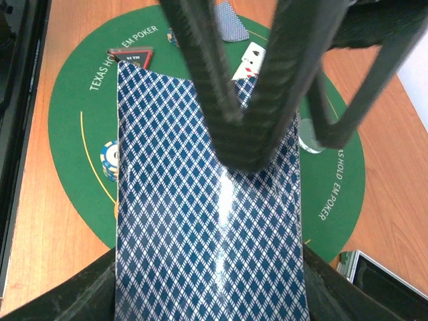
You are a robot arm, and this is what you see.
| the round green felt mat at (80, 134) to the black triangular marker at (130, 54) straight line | 0.146 m |
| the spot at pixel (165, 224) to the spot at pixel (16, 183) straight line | 0.286 m |
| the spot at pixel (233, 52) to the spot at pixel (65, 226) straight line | 0.374 m |
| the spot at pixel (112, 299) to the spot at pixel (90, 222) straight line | 0.246 m |
